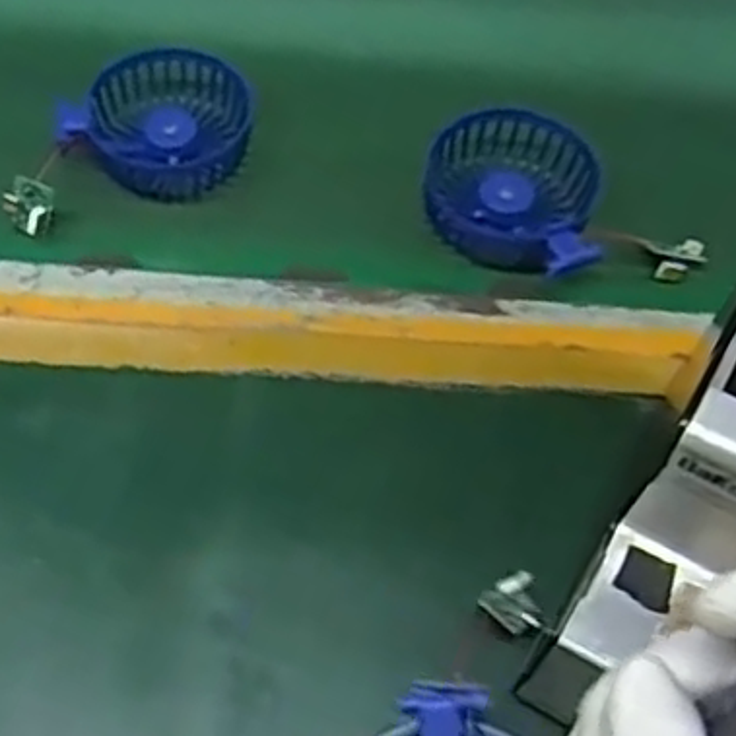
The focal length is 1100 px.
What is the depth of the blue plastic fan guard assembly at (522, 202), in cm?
57.3
